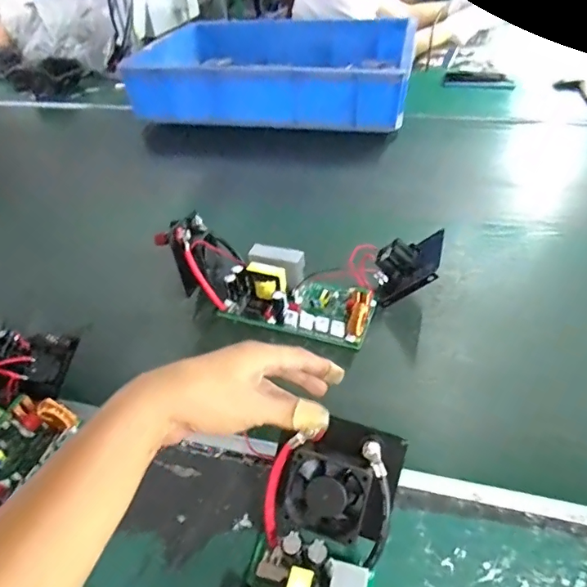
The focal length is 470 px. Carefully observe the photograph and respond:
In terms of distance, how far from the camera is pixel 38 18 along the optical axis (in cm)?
128.3

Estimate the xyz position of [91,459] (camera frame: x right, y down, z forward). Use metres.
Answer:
(-0.117, 0.096, 0.274)

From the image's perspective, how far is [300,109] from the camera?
2.938 ft

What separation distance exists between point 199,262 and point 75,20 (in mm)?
1091

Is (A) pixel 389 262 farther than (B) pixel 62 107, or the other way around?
(B) pixel 62 107

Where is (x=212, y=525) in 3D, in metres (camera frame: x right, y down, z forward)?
(-0.070, 0.200, 0.408)

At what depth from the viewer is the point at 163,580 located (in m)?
0.381

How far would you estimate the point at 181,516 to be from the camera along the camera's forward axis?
16.32 inches

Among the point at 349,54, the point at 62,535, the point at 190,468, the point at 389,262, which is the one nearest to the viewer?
the point at 62,535

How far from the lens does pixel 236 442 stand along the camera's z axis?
473mm

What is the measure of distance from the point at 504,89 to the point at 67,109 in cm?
103.0

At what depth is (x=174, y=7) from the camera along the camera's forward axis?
1.516 m

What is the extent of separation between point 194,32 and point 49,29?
467mm

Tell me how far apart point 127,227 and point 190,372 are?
2.977 ft

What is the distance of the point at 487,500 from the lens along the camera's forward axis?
40.7 centimetres

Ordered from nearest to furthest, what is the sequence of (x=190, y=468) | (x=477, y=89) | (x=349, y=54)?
1. (x=190, y=468)
2. (x=477, y=89)
3. (x=349, y=54)

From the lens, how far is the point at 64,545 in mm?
261

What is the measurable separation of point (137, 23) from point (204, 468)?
142.6cm

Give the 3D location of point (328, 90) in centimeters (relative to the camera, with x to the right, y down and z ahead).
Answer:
(6.4, -37.4, 87.1)

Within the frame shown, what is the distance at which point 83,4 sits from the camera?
1.263 meters

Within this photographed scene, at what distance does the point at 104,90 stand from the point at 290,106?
68.5 cm

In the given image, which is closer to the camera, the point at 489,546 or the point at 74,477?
the point at 74,477

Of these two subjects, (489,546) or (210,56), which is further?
(210,56)
